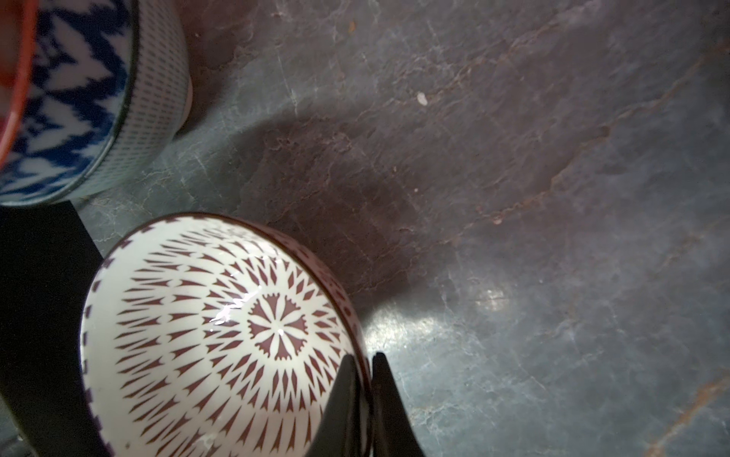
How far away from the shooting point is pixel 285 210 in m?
0.138

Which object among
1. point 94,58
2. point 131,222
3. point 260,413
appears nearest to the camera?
point 94,58

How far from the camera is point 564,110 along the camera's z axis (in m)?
0.113

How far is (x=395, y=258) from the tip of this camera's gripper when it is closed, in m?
0.054

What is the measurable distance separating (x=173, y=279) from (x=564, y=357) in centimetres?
18.5

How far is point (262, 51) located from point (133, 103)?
68 mm

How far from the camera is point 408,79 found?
0.121 m

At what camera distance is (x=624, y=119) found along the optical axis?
0.110m

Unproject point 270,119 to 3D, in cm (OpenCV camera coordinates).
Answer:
(-4.7, -5.0, 13.4)

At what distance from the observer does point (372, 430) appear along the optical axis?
75 millimetres

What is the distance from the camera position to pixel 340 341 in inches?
4.91

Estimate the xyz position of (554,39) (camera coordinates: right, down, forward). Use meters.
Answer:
(0.083, -0.074, 0.111)

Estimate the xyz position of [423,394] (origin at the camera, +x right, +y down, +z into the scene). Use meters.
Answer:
(0.034, 0.087, 0.139)

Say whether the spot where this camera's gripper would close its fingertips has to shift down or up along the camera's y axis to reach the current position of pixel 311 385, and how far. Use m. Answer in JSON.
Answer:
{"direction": "down", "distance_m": 0.024}

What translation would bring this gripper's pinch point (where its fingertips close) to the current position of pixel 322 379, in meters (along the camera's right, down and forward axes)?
(-0.017, 0.020, 0.029)

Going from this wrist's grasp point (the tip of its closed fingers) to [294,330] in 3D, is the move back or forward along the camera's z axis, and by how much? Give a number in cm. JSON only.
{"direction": "forward", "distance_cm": 3.8}

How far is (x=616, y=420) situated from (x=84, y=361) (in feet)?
0.766

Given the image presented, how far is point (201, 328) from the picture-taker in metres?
0.127

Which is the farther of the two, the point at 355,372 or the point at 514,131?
the point at 514,131

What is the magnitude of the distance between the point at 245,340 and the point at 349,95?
0.422 feet

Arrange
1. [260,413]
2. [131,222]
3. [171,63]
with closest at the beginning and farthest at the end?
[171,63] < [260,413] < [131,222]

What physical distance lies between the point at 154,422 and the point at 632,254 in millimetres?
222

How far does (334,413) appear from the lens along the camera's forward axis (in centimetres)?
6.6

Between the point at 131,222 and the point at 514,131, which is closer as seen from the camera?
the point at 514,131

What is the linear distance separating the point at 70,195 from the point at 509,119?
0.577 ft

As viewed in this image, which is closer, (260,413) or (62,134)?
(62,134)

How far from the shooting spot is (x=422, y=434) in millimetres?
142
